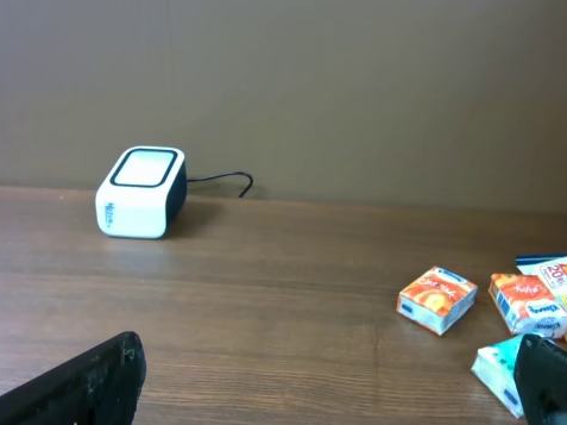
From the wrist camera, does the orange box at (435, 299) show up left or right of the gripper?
right
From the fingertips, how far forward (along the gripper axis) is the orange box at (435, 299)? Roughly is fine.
23 centimeters
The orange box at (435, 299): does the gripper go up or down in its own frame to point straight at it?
down
